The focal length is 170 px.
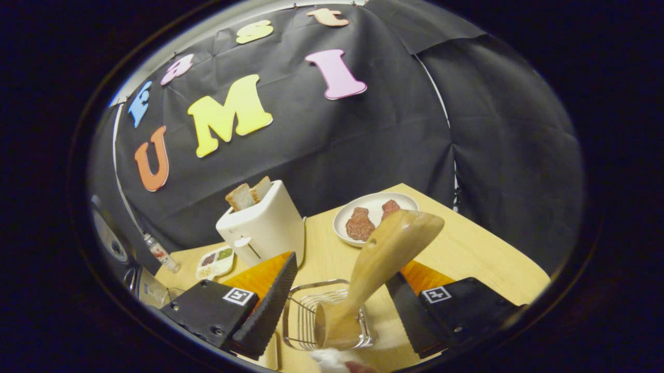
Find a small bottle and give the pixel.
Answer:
[161,254]

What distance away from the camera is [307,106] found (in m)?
0.52

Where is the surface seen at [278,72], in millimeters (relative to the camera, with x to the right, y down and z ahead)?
(-223, -535, 475)

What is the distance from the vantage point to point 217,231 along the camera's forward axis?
572 millimetres

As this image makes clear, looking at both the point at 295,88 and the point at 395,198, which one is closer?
the point at 395,198

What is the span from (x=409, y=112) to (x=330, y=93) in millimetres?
330

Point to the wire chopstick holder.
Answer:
[306,316]

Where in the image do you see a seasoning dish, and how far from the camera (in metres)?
[215, 261], 0.353 metres

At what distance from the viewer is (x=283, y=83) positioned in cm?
49.0

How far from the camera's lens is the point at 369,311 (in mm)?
169

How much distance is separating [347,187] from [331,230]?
255mm

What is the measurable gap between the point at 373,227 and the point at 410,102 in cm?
60.3

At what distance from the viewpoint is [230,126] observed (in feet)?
1.65

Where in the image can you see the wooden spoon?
[384, 259]

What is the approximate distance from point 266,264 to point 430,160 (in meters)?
0.74

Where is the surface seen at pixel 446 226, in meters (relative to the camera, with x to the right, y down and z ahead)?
(0.227, 0.084, 0.274)

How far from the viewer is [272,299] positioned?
72 millimetres

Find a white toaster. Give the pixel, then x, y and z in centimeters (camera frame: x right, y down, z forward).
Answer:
(262, 228), at (-11.9, 7.1, 25.1)

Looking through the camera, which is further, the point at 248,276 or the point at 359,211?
the point at 359,211

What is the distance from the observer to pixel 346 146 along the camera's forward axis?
58.1 cm

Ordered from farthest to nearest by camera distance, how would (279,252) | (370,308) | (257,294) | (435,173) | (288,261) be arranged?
(435,173), (279,252), (370,308), (288,261), (257,294)

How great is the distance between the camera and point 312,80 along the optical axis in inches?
19.59
